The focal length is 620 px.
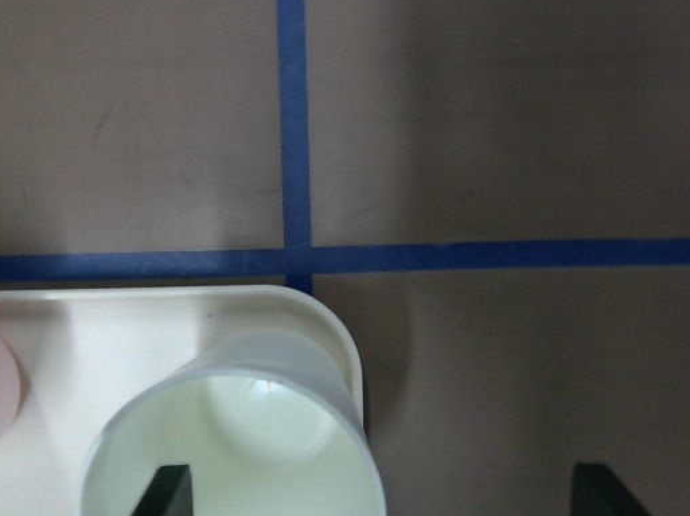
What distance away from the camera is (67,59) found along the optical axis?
0.719 feet

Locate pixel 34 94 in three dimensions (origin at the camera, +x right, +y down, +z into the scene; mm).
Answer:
(-111, -58, 221)

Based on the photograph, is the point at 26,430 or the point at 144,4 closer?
the point at 144,4

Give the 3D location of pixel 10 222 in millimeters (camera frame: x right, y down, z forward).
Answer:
(-123, -13, 227)

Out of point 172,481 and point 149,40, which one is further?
point 149,40

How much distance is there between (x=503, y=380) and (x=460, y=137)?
92mm

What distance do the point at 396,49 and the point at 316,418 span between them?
138mm

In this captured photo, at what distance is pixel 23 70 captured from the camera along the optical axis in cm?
22.0

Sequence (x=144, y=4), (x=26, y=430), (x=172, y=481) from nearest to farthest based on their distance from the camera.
1. (x=172, y=481)
2. (x=144, y=4)
3. (x=26, y=430)

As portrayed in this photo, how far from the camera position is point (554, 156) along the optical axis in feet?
0.730

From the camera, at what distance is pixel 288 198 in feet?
0.740

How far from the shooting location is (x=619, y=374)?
23.3 centimetres

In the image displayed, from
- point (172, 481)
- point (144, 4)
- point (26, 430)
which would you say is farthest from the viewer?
point (26, 430)

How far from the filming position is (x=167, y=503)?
0.126 meters

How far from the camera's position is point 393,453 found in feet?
0.784

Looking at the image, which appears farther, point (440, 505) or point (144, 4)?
point (440, 505)

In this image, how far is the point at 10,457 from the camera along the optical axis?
0.240 meters

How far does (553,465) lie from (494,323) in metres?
0.061

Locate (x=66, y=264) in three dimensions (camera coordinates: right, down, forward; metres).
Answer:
(-0.103, 0.002, 0.229)

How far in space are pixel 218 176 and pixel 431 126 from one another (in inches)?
3.07

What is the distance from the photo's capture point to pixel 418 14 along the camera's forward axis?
21.6 cm

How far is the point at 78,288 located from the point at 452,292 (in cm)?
13.9

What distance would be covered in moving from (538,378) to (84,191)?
181 millimetres
